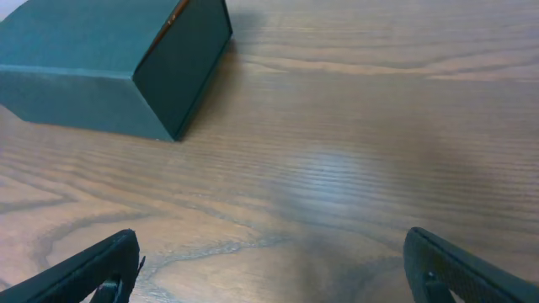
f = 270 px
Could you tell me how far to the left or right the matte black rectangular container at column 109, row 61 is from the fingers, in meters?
From here, 0.120 m left.
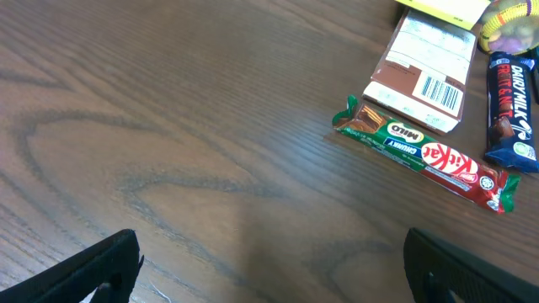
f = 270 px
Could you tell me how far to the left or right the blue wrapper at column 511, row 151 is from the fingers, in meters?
From here, 0.187 m right.
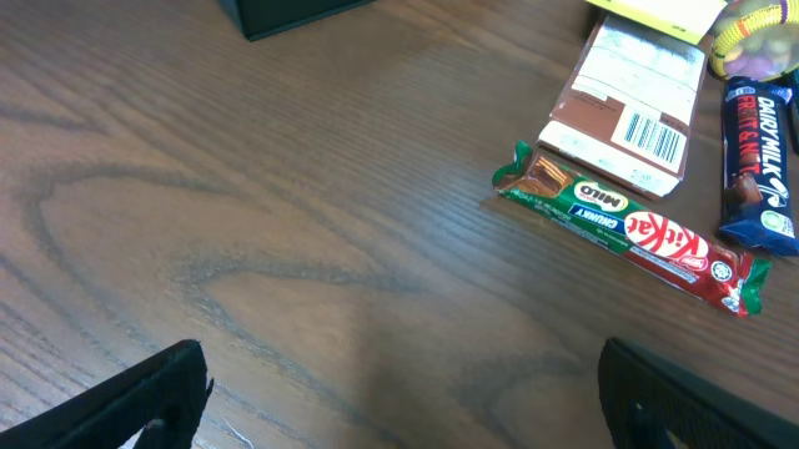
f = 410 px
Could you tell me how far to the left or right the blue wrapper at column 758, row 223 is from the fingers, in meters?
From here, 0.187 m right.
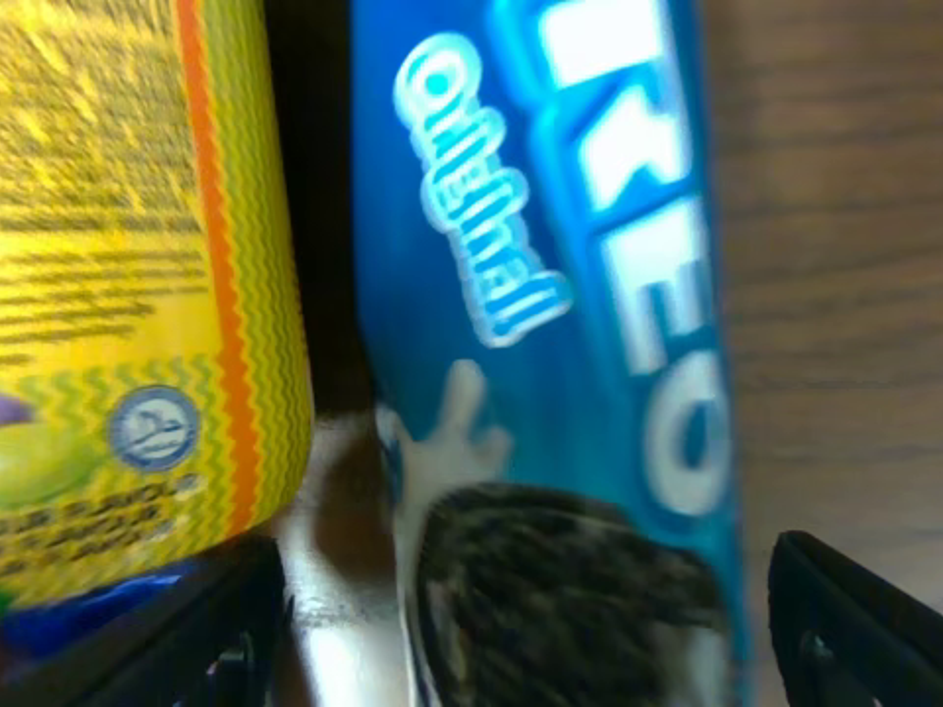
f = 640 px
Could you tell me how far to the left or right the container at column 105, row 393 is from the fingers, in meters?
From here, 0.035 m left.
